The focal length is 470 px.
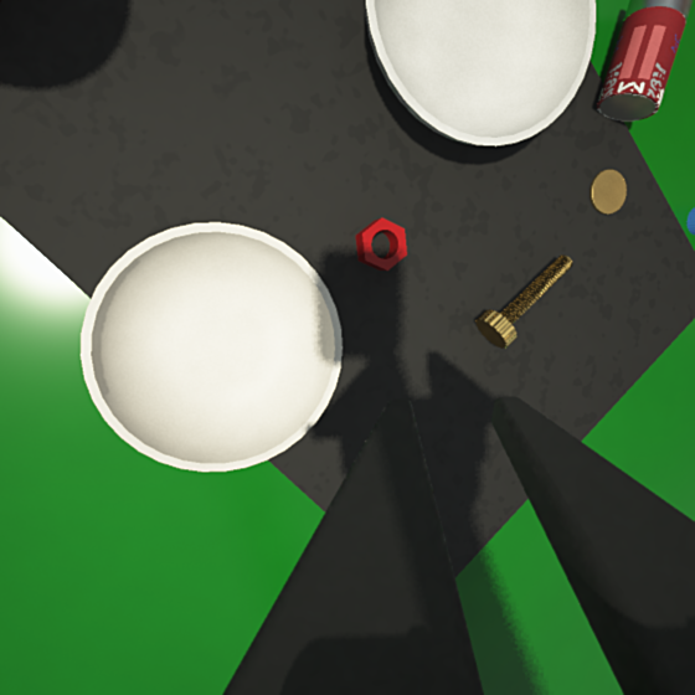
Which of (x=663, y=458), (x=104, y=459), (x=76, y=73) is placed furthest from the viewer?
(x=663, y=458)

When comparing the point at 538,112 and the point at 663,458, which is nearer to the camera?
the point at 538,112

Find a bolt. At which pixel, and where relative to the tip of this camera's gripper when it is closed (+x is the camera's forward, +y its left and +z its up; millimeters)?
(500, 323), offset (106, -46, 26)

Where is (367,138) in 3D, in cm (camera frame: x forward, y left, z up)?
(20.1, -0.9, 9.0)

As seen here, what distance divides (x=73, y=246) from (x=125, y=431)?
0.073m

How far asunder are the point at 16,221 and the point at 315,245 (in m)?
0.111

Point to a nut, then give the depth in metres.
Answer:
[392,237], 0.204 metres

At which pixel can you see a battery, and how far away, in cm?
(643, 58), 20.7 cm

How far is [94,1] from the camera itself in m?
0.166

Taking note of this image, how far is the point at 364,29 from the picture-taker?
0.194 metres

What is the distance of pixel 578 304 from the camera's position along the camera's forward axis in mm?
245

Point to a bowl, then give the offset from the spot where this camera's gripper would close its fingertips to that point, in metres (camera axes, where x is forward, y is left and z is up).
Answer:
(211, 346), offset (0.085, 0.079, 0.015)

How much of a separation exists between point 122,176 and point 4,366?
8.5 centimetres

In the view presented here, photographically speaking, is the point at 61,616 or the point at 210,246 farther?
the point at 61,616

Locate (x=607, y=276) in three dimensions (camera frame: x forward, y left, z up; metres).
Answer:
(0.247, -0.138, 0.038)

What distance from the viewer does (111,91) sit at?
0.563 ft

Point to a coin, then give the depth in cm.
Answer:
(607,191), 23.7 cm

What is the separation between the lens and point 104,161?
0.572 ft

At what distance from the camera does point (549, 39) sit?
204 mm

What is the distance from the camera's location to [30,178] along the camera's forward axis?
0.168m

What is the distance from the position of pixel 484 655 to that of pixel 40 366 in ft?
0.897

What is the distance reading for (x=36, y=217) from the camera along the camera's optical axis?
17.1cm
